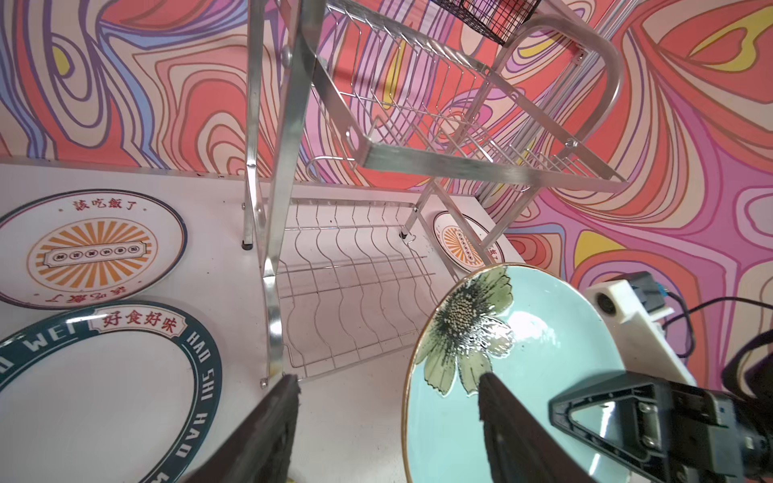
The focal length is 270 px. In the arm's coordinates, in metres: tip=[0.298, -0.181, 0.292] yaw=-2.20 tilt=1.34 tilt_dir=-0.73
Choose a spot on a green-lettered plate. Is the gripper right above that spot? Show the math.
Green-lettered plate: at (105, 397)
Spot straight below the gripper: below the image
Offset right in the image: about -0.178 m
Offset up in the image: about 0.067 m
Image right, in the arm's axes = (cos(yaw), sin(yaw)) = (cos(-2.20), sin(-2.20)) = (-0.589, -0.808)
Image up, in the arm's axes = (-sin(yaw), cos(yaw)) = (0.808, -0.589)
Move = offset right * image right + offset up * image up = -0.178 * (-0.589, -0.808) + 0.067 * (0.808, -0.589) = (0.159, 0.104) m
Target = tip + move = (0.298, -0.181) + (0.159, 0.104) = (0.457, -0.077) m
Length of the move = sqrt(0.159^2 + 0.104^2) = 0.190 m
Lined up (within 0.02 m)? 0.190 >= 0.02, so no
